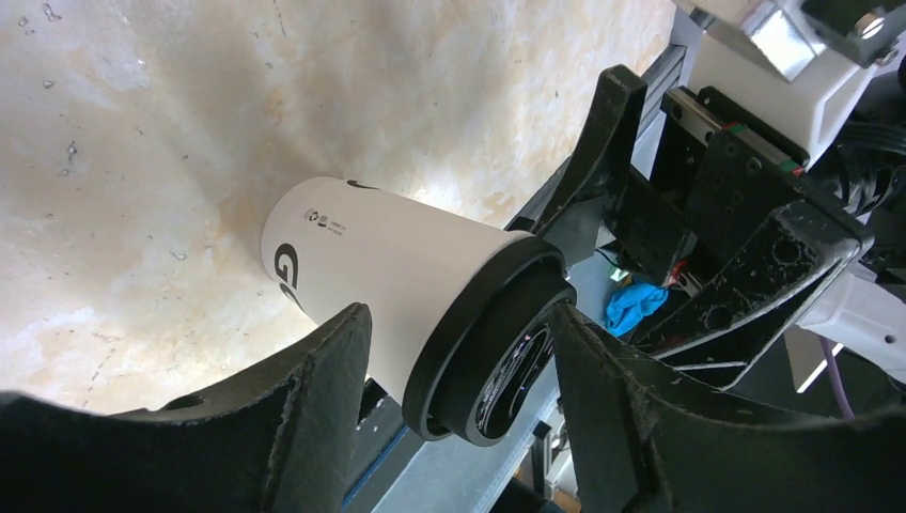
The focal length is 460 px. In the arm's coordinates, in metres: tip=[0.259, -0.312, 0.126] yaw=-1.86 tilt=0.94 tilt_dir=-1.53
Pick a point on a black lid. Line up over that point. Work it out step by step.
Black lid: pixel (485, 353)
Where the gripper would land: (426, 298)
Error right in the image ≈ -0.002 m
Error up in the image ≈ -0.008 m
Image right, in the arm's axes = (cos(yaw), sin(yaw)) = (cos(-1.86), sin(-1.86)) = (-0.285, -0.958)
Image up, in the arm's axes = (-sin(yaw), cos(yaw)) = (0.958, -0.285)
Move = error right × image right + error up × image up = -0.002 × (-0.285, -0.958) + (-0.008) × (0.958, -0.285) = (-0.007, 0.004) m
New position = tip + move = (0.259, -0.312) + (-0.007, 0.004) = (0.252, -0.308) m
Distance to move = √((-0.007)² + 0.004²) = 0.008 m
Already lined up (within 0.02 m)? 0.008 < 0.02, so yes
